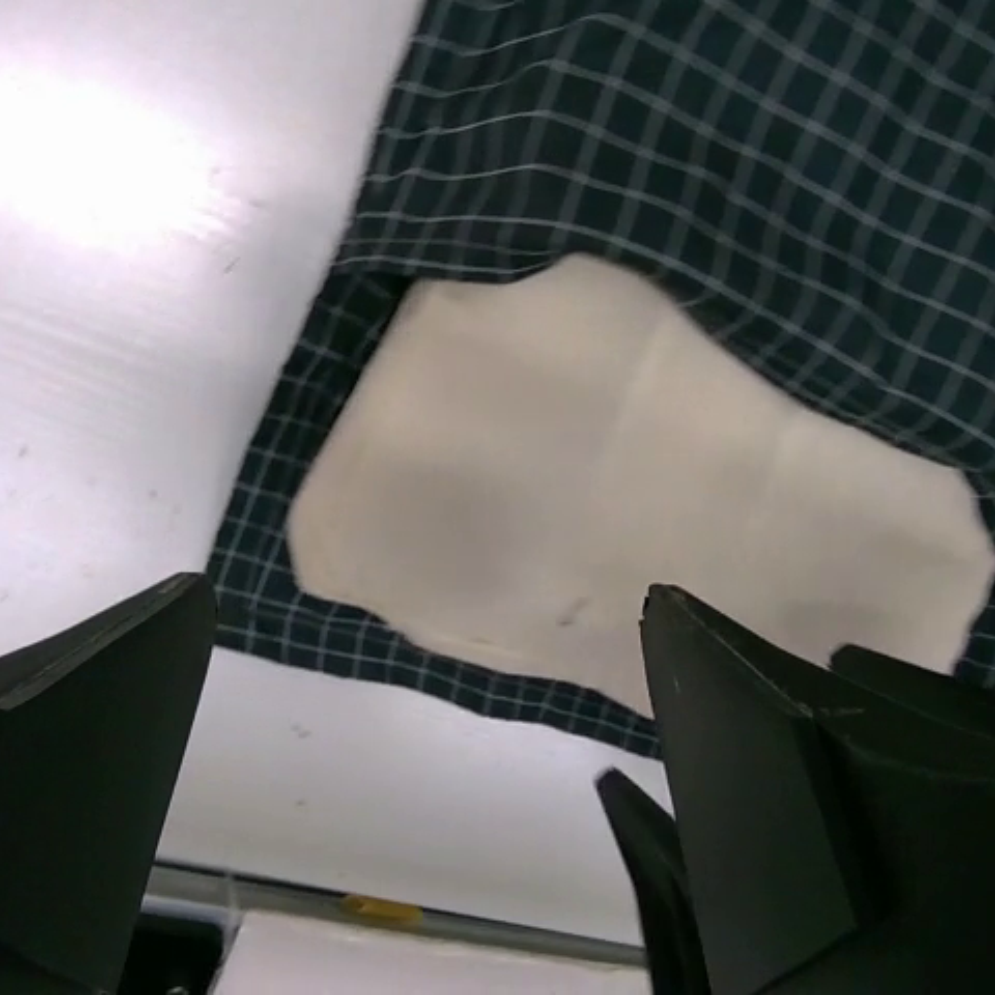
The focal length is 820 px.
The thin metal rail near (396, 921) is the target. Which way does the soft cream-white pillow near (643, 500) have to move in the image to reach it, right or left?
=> left
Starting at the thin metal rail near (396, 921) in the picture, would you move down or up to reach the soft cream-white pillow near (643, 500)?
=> up
